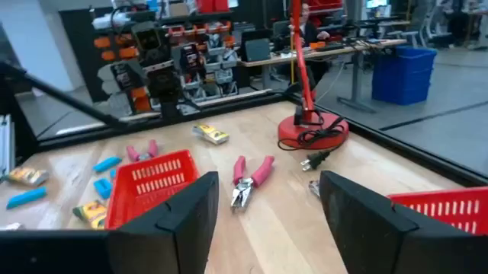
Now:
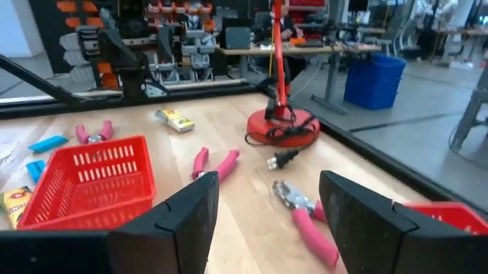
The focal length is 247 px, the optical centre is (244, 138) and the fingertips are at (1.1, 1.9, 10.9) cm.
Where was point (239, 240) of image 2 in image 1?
[283, 234]
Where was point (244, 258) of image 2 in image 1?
[289, 249]
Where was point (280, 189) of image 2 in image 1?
[316, 188]
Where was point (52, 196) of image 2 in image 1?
[122, 206]
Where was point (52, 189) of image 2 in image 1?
[120, 201]
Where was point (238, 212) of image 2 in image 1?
[279, 211]
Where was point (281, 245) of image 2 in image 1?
[321, 236]
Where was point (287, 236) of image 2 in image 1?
[325, 228]
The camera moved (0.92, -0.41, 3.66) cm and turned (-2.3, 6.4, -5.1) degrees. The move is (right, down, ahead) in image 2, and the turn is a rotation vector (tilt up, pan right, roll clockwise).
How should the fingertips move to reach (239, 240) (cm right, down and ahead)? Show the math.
In image 1: (283, 234)
Lens distortion: small
Without the rotation = (283, 234) rotated by (2.3, -6.4, 5.1) degrees = (247, 224)
Shift in y = 224 - 240 = -16 px
Pixels from centre = 224 - 138 = 86 px
Depth = (focal length * move down - pixels from centre * move ahead) / shift = (247 * (-0.41) - 86 * 3.66) / (-16) = (-101.27 - 314.76) / (-16) = -416.03 / (-16) = 26.0 cm
Right of the camera ≈ -0.5 cm
Down from the camera ≈ 10.9 cm
From the fingertips = (right, down, depth) - fingertips = (-0.5, 10.9, 26.0) - (1.1, 1.9, 10.9) = (-1.6, 9.0, 15.1) cm
Is that point where the fingertips would close? no
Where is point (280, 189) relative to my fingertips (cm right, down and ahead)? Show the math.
In image 1: (316, 188)
Lens distortion: small
Without the rotation = (316, 188) rotated by (2.3, -6.4, 5.1) degrees = (282, 181)
Shift in y = 181 - 189 = -8 px, too small to triangulate
Depth ≈ 32.8 cm
Right of the camera ≈ 4.7 cm
Down from the camera ≈ 6.9 cm
From the fingertips = (right, down, depth) - fingertips = (4.7, 6.9, 32.8) - (1.1, 1.9, 10.9) = (3.6, 5.0, 21.9) cm
Is that point where the fingertips would close? no
